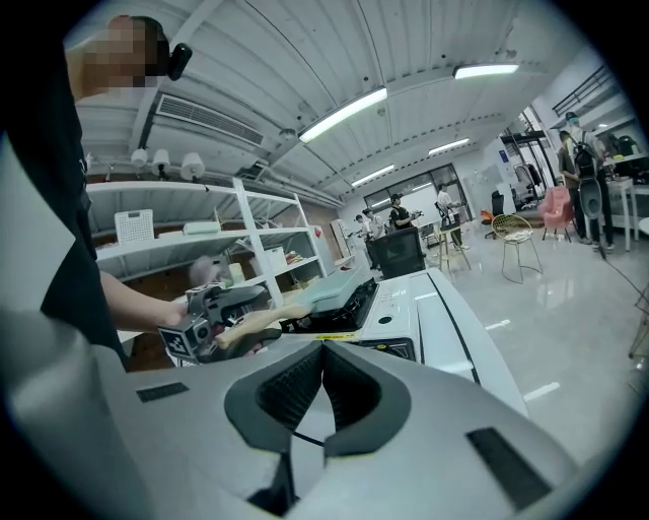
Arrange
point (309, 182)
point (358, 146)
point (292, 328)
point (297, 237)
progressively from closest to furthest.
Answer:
point (292, 328) < point (297, 237) < point (358, 146) < point (309, 182)

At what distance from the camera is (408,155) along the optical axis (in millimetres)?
3405

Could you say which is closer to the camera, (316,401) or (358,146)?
(316,401)

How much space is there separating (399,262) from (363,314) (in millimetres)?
1467

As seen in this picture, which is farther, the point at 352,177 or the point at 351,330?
the point at 352,177

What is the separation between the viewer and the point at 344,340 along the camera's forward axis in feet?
0.749

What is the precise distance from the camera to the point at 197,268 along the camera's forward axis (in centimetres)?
87.8

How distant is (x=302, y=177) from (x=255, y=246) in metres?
2.713

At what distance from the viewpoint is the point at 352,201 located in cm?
473.7

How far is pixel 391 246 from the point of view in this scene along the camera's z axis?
1.500 metres

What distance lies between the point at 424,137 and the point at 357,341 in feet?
14.542

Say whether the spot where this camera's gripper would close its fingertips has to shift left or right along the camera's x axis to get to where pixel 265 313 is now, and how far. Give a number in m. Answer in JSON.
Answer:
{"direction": "left", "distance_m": 0.089}

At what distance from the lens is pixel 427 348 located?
22.7 centimetres

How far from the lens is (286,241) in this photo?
2.331 meters

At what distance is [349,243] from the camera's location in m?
4.370

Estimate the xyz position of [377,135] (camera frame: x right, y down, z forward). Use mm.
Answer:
(1030, -2491, 2433)

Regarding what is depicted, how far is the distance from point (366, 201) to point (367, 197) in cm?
13.1

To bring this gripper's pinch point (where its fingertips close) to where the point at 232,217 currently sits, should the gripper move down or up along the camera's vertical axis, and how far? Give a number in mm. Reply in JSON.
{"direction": "up", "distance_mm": 597}

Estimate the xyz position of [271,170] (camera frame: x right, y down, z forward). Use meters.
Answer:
(-0.838, -1.419, 2.092)

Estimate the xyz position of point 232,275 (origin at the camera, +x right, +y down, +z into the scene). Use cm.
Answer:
(-74.8, 11.2, 112.5)

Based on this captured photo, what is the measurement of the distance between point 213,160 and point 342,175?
2.942m

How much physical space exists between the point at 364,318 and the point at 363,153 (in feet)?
12.597

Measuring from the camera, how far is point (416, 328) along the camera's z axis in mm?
211

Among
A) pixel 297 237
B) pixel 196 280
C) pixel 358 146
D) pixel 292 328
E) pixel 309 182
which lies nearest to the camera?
pixel 292 328

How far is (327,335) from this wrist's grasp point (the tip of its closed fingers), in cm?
17.3

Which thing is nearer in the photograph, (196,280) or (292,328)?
(292,328)

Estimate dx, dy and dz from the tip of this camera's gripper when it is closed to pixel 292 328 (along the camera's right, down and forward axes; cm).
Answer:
(-7.3, 10.9, 24.4)
